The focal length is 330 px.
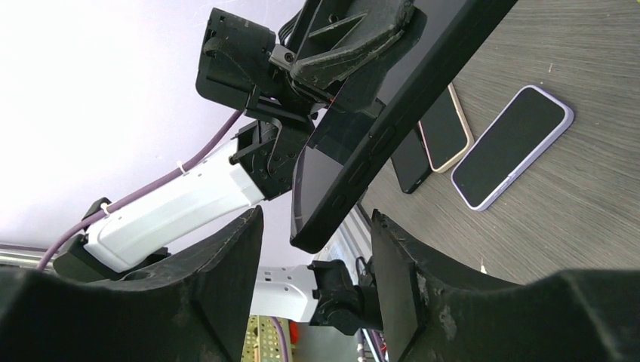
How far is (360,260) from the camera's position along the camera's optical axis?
605 mm

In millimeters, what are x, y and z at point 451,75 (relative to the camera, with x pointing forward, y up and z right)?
(98, 32, 39)

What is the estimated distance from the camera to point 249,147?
30.0 centimetres

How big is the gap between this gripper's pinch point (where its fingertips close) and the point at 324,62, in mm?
77

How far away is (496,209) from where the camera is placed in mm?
389

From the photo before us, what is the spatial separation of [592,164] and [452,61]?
302 millimetres

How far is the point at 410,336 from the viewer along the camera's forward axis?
0.274ft

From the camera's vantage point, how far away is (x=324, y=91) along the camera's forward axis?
19.0cm

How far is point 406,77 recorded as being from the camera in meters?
0.10

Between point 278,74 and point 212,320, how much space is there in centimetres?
22.1

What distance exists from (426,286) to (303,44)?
0.498 ft

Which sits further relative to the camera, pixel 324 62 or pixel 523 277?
pixel 523 277

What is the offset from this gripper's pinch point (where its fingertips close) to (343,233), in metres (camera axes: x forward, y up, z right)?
(0.580, -0.098, 0.052)

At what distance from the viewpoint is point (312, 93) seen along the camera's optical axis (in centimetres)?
20.1

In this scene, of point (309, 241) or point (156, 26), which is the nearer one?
point (309, 241)

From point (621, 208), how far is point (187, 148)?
2.106ft

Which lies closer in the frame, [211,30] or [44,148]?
[211,30]

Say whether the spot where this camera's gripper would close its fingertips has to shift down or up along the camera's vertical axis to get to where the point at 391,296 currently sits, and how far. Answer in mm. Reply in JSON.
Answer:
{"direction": "down", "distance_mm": 20}

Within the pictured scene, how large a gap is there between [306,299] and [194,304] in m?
0.37

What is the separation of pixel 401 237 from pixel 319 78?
0.343 feet

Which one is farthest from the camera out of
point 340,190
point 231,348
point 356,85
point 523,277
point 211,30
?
point 523,277

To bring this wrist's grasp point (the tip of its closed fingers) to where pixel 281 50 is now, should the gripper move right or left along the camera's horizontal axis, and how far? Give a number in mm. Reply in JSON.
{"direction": "left", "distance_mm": 20}

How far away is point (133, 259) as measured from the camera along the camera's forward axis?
0.34 metres

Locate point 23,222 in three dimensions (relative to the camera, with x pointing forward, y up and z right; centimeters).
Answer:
(63.5, -8.0, -58.7)

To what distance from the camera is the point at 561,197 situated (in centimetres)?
32.2

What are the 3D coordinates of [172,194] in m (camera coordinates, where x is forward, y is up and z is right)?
(0.312, -0.012, -0.143)

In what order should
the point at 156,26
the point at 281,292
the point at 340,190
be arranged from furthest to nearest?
the point at 156,26 > the point at 281,292 > the point at 340,190
